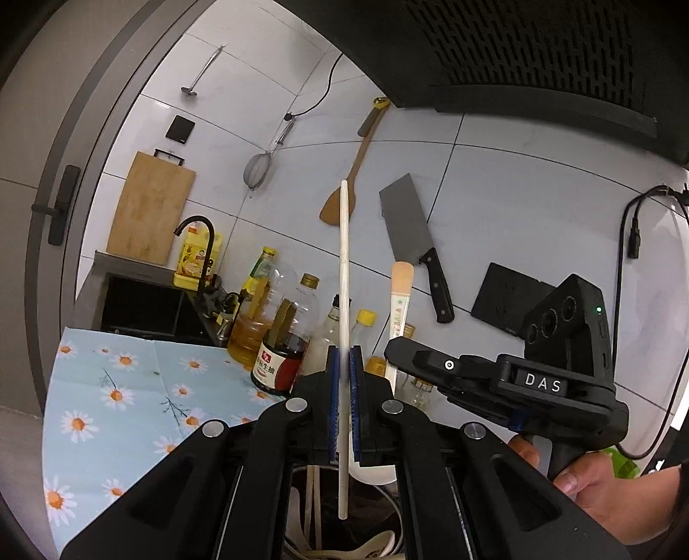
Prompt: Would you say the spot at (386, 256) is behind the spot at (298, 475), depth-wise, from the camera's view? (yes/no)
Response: yes

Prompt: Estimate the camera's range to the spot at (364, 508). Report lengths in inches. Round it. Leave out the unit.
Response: 6

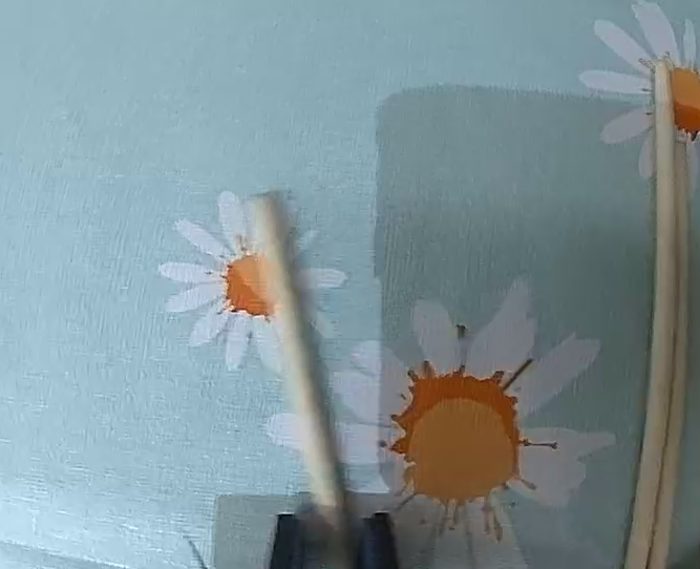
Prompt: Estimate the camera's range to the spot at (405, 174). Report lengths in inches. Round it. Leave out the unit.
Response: 6

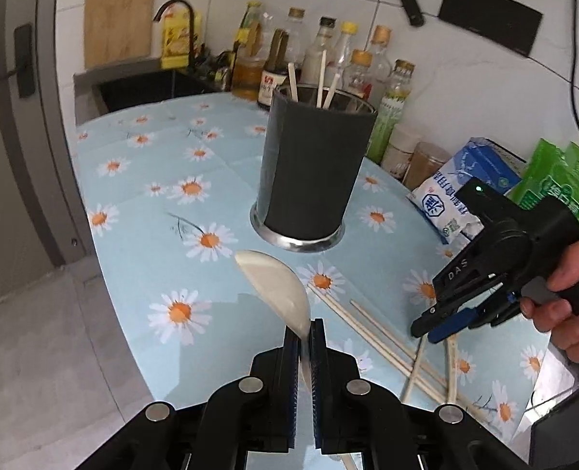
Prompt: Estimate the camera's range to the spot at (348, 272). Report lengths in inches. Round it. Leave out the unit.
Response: 13

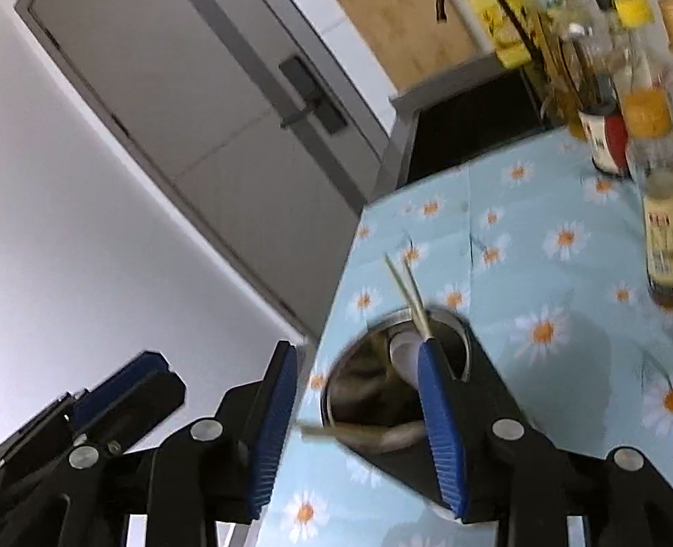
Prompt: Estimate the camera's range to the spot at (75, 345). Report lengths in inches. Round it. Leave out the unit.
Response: 47

